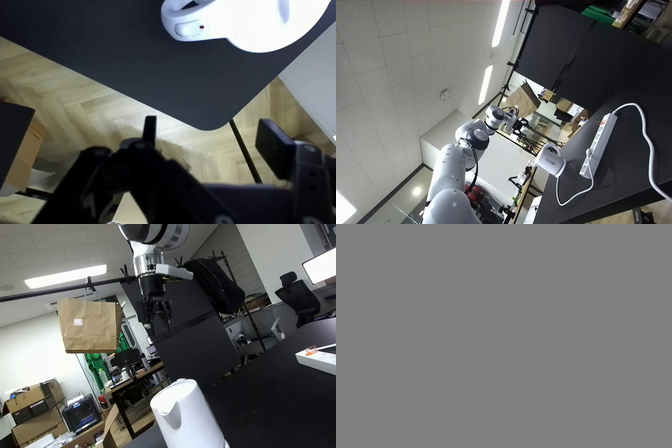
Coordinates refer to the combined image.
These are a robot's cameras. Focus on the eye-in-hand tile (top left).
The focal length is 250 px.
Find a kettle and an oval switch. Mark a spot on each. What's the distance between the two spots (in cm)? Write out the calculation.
Kettle: pixel (260, 13), depth ≈ 26.9 cm
Oval switch: pixel (189, 28), depth ≈ 27.6 cm
Offset in the image plane ≈ 7.7 cm
Depth offset = 27.6 − 26.9 = 0.7 cm
Straight-line distance = √(offset in the image plane² + depth offset²) = √(7.7² + 0.7²) = 7.7 cm
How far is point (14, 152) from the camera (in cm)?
62.2
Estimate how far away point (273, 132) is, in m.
0.144
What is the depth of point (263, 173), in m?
2.035
